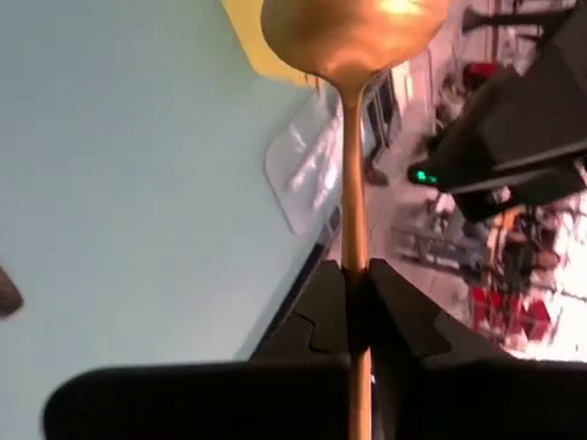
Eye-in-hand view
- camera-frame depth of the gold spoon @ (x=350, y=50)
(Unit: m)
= 0.101
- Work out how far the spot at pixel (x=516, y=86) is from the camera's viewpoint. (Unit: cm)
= 11.8
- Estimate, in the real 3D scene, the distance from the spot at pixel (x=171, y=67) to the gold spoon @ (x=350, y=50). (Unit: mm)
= 248
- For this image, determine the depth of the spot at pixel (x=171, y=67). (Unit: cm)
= 31.1
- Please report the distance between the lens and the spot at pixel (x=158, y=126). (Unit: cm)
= 31.4
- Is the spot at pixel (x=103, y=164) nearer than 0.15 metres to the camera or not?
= nope
